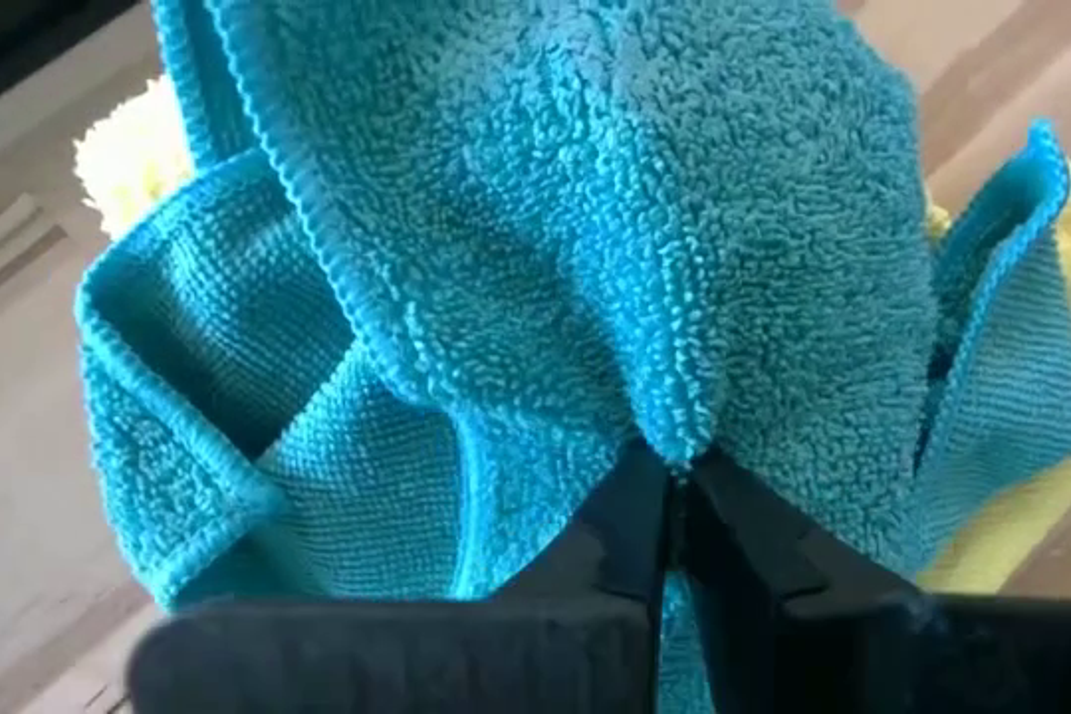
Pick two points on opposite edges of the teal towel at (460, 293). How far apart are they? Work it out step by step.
True size ≈ 16.5 cm
Endpoints: (78, 307), (1057, 273)
Apparent size = √((1057 - 78)² + (307 - 273)²) = 980 px
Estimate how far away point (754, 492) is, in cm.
8.4
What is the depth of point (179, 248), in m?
0.10
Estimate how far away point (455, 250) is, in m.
0.10
